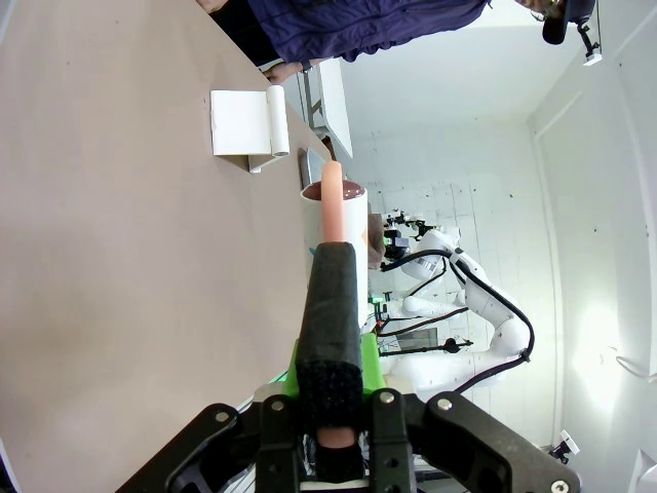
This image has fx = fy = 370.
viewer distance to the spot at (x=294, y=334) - 0.74 m
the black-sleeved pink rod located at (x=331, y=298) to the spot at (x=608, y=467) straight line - 3.26 m
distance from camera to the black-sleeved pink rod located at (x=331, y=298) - 0.12 m
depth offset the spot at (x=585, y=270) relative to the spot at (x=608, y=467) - 0.62 m
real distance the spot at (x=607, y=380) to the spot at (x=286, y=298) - 2.80 m
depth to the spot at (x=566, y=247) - 3.06 m
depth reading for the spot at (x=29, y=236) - 0.20 m
